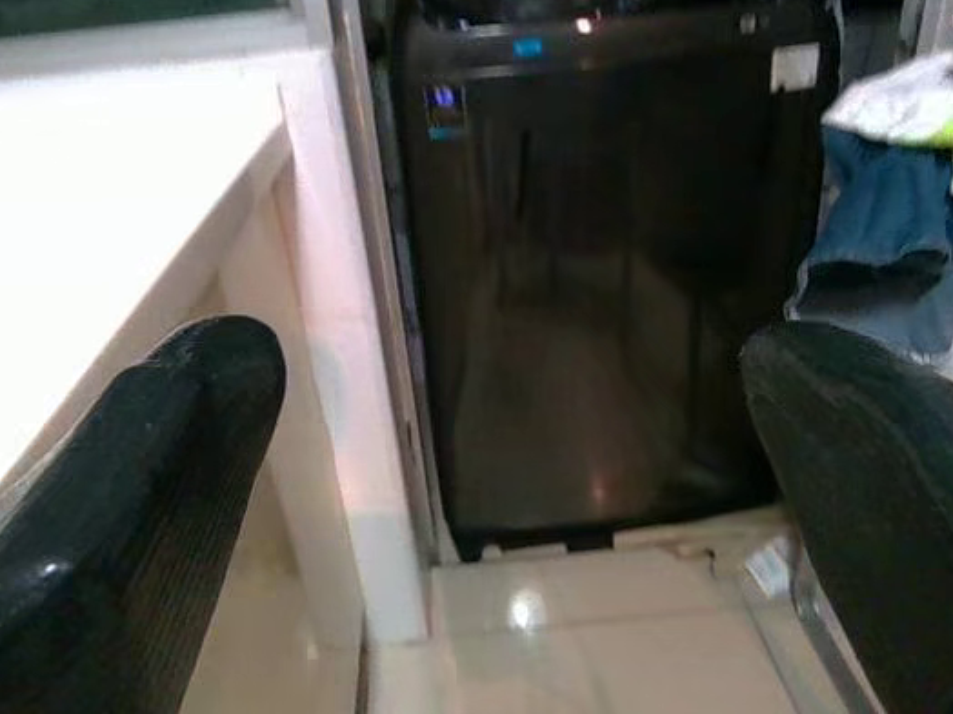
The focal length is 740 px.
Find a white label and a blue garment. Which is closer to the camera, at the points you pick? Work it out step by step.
White label: at (797, 60), depth ≈ 84.4 cm
Blue garment: at (893, 282), depth ≈ 56.9 cm
Compare the depths: 56.9 < 84.4
Closer: blue garment
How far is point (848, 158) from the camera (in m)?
0.576
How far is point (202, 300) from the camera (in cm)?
47.0
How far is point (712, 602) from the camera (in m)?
0.957
